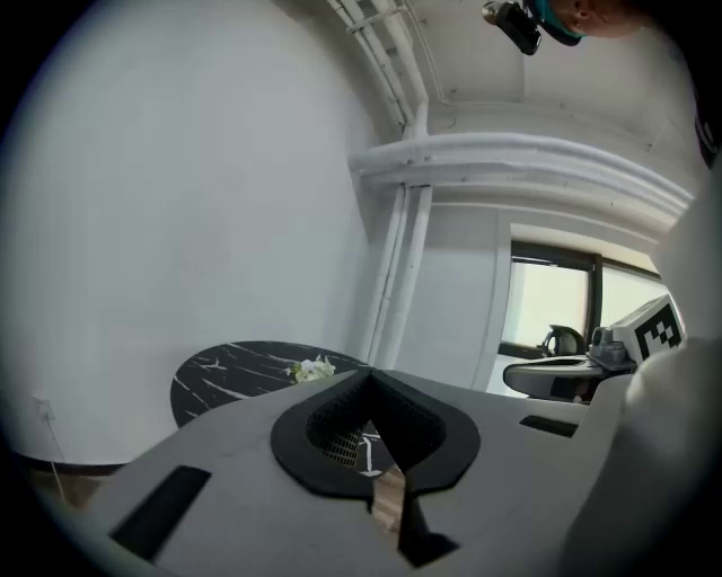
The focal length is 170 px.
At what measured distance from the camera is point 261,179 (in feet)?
2.05

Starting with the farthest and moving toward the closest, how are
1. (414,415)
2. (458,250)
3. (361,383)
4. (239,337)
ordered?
(458,250)
(239,337)
(361,383)
(414,415)

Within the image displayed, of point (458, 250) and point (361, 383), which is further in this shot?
point (458, 250)

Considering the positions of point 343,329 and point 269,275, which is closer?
point 269,275

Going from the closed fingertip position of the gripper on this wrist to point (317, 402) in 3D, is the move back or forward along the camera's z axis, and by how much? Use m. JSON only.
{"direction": "back", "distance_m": 0.044}

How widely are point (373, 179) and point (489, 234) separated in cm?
95.6

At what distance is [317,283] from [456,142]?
117.0cm

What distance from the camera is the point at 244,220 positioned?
61.0 centimetres

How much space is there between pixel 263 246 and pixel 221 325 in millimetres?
396

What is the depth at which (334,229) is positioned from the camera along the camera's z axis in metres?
1.09

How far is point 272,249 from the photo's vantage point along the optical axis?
0.76m

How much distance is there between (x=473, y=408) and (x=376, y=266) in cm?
135.3

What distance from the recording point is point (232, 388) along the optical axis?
361 millimetres

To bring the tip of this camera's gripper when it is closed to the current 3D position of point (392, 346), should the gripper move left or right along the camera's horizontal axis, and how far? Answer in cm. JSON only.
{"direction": "right", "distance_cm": 16.6}

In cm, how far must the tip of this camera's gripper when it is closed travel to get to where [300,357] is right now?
72.2

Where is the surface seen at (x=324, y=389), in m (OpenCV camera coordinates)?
(-0.021, 0.055, 0.083)

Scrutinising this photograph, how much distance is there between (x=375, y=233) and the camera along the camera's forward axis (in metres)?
1.46

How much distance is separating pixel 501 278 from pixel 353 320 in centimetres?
113.4

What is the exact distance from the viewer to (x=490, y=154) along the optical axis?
0.68 metres

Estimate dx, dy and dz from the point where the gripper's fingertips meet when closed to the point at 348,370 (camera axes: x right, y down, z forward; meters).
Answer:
(-0.079, 0.317, 0.605)

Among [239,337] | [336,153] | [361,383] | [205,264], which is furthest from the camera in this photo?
[336,153]

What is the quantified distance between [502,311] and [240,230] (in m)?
1.50

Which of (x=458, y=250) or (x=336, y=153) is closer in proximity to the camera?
(x=336, y=153)

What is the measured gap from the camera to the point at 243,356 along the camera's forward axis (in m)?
0.55

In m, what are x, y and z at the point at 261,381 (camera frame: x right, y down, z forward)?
(-0.322, 0.295, 0.448)

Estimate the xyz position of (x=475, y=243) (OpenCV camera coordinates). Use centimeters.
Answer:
(79.8, -31.2, 107.8)

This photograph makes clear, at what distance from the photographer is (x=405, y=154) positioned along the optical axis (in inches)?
34.60
